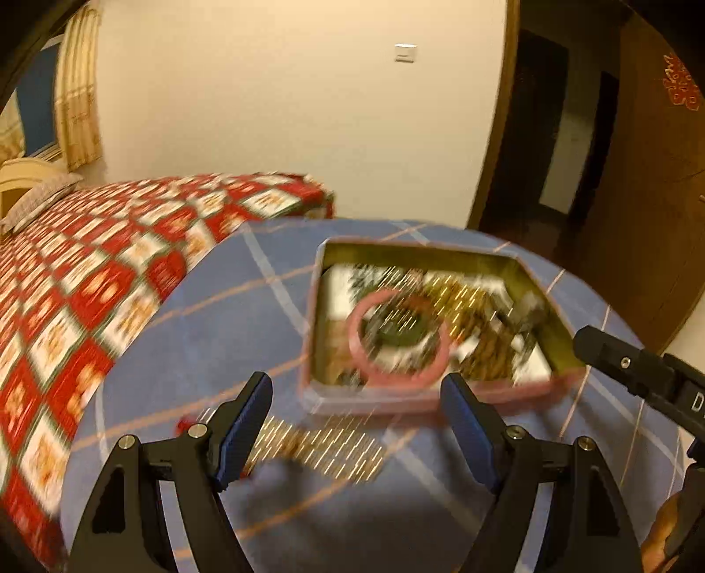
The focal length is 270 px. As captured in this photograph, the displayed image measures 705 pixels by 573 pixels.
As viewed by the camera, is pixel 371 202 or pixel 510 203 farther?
pixel 510 203

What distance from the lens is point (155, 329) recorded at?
0.602ft

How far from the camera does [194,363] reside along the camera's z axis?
0.170 m

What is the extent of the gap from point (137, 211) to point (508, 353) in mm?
609

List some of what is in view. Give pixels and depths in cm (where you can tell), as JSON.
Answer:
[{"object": "jewelry tin", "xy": [434, 397]}, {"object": "pink bangle", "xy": [399, 340]}, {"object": "blue checked tablecloth", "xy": [212, 335], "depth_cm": 19.1}]

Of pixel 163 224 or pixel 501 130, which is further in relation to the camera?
pixel 501 130

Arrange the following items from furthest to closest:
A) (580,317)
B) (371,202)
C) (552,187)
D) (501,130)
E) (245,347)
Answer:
(552,187) > (371,202) > (501,130) > (580,317) > (245,347)

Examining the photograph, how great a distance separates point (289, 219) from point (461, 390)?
307 mm

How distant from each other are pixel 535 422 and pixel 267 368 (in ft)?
0.665

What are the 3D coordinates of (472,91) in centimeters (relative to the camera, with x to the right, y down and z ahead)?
(52.3, -94.8, 84.5)

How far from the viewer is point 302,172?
132.1 centimetres

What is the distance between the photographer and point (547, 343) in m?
0.191

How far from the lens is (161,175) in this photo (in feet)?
4.812

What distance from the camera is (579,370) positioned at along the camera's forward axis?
0.448 ft

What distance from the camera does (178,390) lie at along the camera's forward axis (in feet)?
0.499

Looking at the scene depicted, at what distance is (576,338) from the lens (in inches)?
4.39

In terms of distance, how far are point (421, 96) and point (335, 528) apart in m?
1.373

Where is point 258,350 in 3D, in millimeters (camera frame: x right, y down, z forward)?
(-72, 35, 191)
